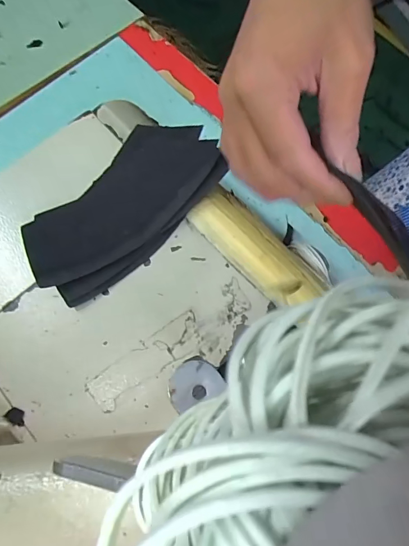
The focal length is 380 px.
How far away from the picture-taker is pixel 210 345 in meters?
0.252

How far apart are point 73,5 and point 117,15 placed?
2.43 inches

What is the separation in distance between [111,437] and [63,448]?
1.20 inches

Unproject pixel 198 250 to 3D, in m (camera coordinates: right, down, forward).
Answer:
(-0.004, -0.016, 0.271)

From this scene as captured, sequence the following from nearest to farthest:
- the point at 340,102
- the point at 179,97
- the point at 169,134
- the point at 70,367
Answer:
the point at 340,102 < the point at 70,367 < the point at 169,134 < the point at 179,97

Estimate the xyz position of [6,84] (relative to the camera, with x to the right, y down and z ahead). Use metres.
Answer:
(-0.266, -0.253, 0.505)

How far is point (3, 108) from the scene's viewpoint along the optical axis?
0.477m

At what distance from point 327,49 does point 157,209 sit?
0.473 ft

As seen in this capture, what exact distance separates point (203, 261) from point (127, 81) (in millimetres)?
352

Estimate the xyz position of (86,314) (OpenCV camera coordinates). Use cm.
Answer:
(-8.2, 2.9, 26.2)

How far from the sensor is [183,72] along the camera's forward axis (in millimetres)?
495

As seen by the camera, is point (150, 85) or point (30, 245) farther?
point (150, 85)

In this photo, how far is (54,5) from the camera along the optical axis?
0.534 metres

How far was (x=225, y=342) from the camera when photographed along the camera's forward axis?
25.2 centimetres

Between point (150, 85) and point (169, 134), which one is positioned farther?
point (150, 85)

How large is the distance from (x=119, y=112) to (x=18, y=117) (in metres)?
0.242

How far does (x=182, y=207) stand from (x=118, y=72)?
13.07 inches

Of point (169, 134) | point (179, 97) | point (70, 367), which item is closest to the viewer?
point (70, 367)

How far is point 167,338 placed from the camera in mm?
255

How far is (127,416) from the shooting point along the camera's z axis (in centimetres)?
24.1

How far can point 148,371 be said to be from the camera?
0.817ft

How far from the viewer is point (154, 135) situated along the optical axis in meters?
0.285

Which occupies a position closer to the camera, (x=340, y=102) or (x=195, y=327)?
(x=340, y=102)
